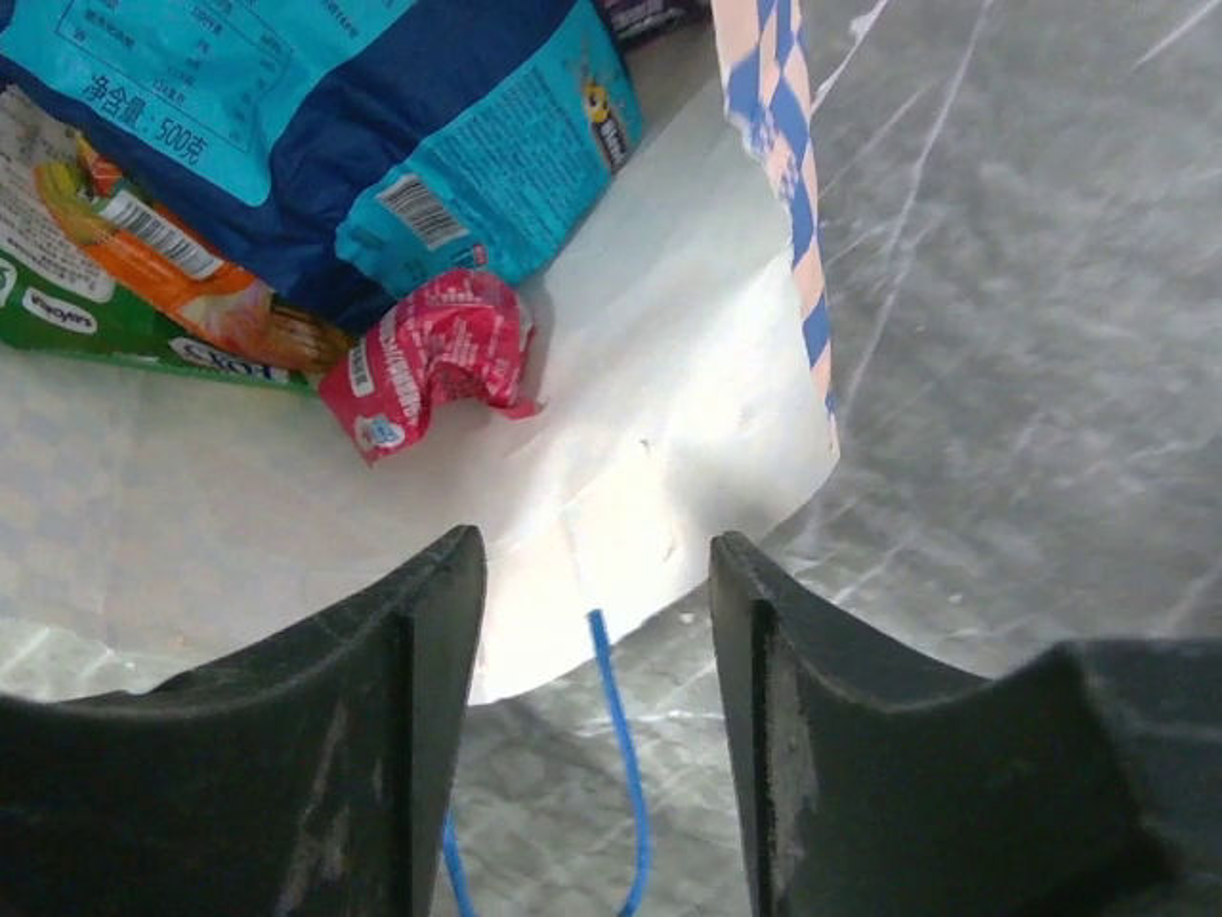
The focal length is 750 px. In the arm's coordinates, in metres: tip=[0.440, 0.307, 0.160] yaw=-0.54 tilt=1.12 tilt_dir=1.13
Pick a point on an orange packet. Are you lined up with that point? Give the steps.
Orange packet: pixel (163, 268)
Going straight down, the gripper lands at: (694, 579)
Error right in the image ≈ -0.172 m
Error up in the image ≈ 0.102 m
Image right, in the arm's axes = (cos(yaw), sin(yaw)) = (cos(-0.54), sin(-0.54)) = (0.858, -0.514)
Image up, in the arm's axes = (-sin(yaw), cos(yaw)) = (0.514, 0.858)
Move = error right × image right + error up × image up = -0.172 × (0.858, -0.514) + 0.102 × (0.514, 0.858) = (-0.095, 0.176) m
Goal = tip + move = (0.440, 0.307) + (-0.095, 0.176) = (0.345, 0.483) m
Length of the move = √((-0.095)² + 0.176²) = 0.200 m
Lined up (within 0.02 m)? 0.200 ≥ 0.02, so no
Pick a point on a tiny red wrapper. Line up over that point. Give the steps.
Tiny red wrapper: pixel (436, 356)
Going straight down, the gripper lands at: (694, 579)
Error right in the image ≈ -0.086 m
Error up in the image ≈ 0.078 m
Image right, in the arm's axes = (cos(yaw), sin(yaw)) = (cos(-0.54), sin(-0.54)) = (0.858, -0.514)
Image up, in the arm's axes = (-sin(yaw), cos(yaw)) = (0.514, 0.858)
Move = error right × image right + error up × image up = -0.086 × (0.858, -0.514) + 0.078 × (0.514, 0.858) = (-0.034, 0.111) m
Goal = tip + move = (0.440, 0.307) + (-0.034, 0.111) = (0.406, 0.418) m
Length of the move = √((-0.034)² + 0.111²) = 0.116 m
Lined up before moving (within 0.02 m)? 0.116 ≥ 0.02, so no
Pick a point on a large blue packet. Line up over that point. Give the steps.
Large blue packet: pixel (325, 115)
Going straight down, the gripper lands at: (694, 579)
Error right in the image ≈ -0.110 m
Error up in the image ≈ 0.148 m
Image right, in the arm's axes = (cos(yaw), sin(yaw)) = (cos(-0.54), sin(-0.54)) = (0.858, -0.514)
Image up, in the arm's axes = (-sin(yaw), cos(yaw)) = (0.514, 0.858)
Move = error right × image right + error up × image up = -0.110 × (0.858, -0.514) + 0.148 × (0.514, 0.858) = (-0.018, 0.184) m
Goal = tip + move = (0.440, 0.307) + (-0.018, 0.184) = (0.422, 0.491) m
Length of the move = √((-0.018)² + 0.184²) = 0.185 m
Lined up before moving (within 0.02 m)? 0.185 ≥ 0.02, so no
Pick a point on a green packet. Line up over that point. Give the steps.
Green packet: pixel (75, 316)
Going straight down, the gripper lands at: (694, 579)
Error right in the image ≈ -0.200 m
Error up in the image ≈ 0.085 m
Image right, in the arm's axes = (cos(yaw), sin(yaw)) = (cos(-0.54), sin(-0.54)) = (0.858, -0.514)
Image up, in the arm's axes = (-sin(yaw), cos(yaw)) = (0.514, 0.858)
Move = error right × image right + error up × image up = -0.200 × (0.858, -0.514) + 0.085 × (0.514, 0.858) = (-0.128, 0.176) m
Goal = tip + move = (0.440, 0.307) + (-0.128, 0.176) = (0.312, 0.483) m
Length of the move = √((-0.128)² + 0.176²) = 0.218 m
Lined up before moving (within 0.02 m)? 0.218 ≥ 0.02, so no
